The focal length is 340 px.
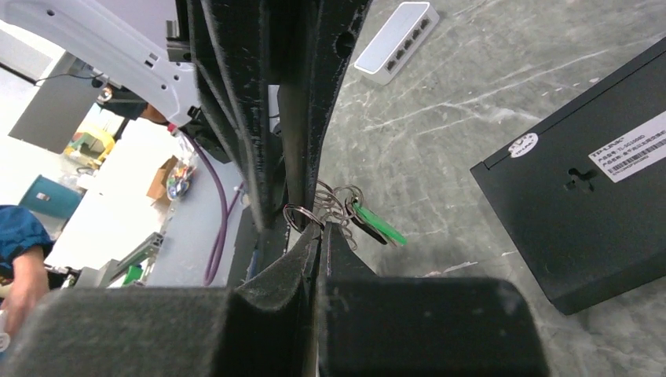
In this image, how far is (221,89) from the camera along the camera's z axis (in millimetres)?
145

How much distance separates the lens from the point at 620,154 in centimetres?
16.9

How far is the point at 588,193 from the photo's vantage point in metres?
0.17

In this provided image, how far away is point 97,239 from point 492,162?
9.496 ft

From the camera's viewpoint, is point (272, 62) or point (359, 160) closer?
point (272, 62)

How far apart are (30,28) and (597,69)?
488 millimetres

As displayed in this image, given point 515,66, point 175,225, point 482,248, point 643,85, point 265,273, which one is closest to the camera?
point 265,273

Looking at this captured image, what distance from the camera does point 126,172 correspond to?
2679 mm

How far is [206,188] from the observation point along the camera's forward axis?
2.420 feet

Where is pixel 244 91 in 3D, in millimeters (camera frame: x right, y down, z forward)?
(-34, -34, 121)

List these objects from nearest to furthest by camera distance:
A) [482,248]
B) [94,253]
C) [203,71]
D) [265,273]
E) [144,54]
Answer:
1. [265,273]
2. [203,71]
3. [482,248]
4. [144,54]
5. [94,253]

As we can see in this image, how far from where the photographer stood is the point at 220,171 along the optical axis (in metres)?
0.72

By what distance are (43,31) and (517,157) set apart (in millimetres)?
438

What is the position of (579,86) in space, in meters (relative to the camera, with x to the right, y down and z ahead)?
(0.165, -0.069, 0.231)

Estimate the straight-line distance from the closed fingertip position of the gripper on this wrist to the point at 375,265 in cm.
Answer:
15.1

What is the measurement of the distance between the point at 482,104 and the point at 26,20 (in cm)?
42.6

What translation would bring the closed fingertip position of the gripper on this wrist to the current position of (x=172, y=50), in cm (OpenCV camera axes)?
(-7.1, -8.1, 0.6)

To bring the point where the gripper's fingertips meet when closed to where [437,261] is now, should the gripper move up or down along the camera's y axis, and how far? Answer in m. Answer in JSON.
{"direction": "down", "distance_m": 0.035}

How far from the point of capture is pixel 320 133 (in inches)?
5.43

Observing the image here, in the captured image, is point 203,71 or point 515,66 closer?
point 203,71

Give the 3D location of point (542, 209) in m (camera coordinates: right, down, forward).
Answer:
(0.111, 0.012, 0.185)

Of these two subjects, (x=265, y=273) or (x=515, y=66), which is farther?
(x=515, y=66)

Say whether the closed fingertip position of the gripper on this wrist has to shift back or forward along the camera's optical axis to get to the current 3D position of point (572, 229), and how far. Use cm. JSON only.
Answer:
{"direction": "forward", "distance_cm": 2.0}

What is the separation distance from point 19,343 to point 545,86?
298 mm

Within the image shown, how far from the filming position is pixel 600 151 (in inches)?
6.96

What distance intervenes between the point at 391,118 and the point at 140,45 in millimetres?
284

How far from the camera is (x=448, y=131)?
0.987 ft
